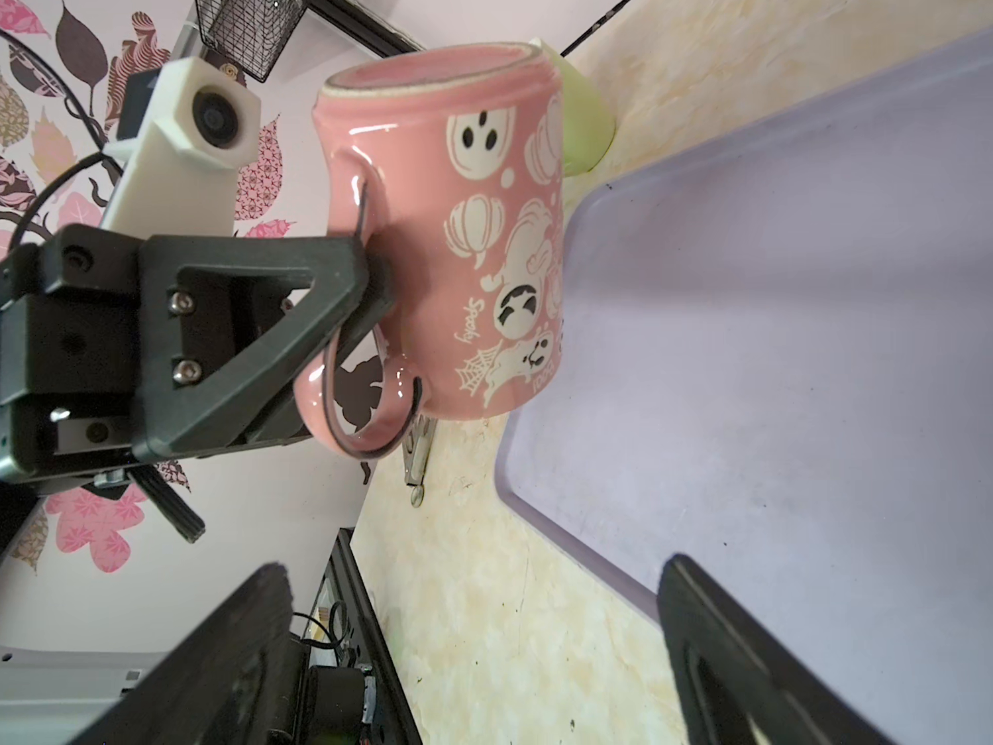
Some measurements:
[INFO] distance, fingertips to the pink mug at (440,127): 10.4 centimetres
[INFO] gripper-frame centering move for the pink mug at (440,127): left: 1.0 centimetres and up: 8.0 centimetres
